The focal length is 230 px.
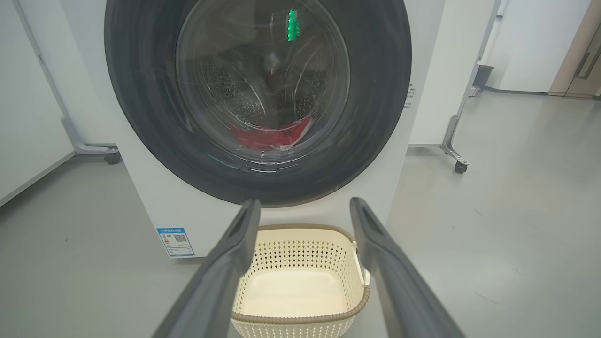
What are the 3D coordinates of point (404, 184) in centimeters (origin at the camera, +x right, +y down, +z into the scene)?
(39.3, 7.5, 89.1)

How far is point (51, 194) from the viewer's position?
2.583 ft

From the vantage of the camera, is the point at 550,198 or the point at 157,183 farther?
the point at 550,198

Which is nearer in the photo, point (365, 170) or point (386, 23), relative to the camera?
point (386, 23)

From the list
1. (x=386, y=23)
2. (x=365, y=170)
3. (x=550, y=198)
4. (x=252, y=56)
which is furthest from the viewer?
(x=550, y=198)

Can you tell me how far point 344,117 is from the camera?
41.6 cm

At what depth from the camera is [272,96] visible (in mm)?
430

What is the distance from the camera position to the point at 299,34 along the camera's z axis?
358mm

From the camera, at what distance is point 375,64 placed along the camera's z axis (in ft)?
1.152

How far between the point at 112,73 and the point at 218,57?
0.495 feet

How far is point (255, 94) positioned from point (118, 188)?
73.4cm

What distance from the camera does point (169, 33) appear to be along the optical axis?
0.325 metres

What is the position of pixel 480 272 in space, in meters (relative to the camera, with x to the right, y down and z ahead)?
(0.445, 0.269, 0.564)

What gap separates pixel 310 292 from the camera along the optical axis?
50.9cm

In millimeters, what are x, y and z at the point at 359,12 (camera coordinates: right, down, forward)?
(80, -209, 313)

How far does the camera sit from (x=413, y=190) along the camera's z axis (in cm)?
85.6

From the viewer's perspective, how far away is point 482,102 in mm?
1955

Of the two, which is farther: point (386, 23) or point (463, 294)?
point (463, 294)

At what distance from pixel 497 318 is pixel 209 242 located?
64.6cm

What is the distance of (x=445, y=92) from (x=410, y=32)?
0.779 metres

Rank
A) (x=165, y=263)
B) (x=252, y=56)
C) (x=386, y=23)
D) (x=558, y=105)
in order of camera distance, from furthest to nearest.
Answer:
1. (x=558, y=105)
2. (x=165, y=263)
3. (x=252, y=56)
4. (x=386, y=23)

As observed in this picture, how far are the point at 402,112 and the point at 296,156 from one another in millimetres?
208

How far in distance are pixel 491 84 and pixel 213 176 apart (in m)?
2.924
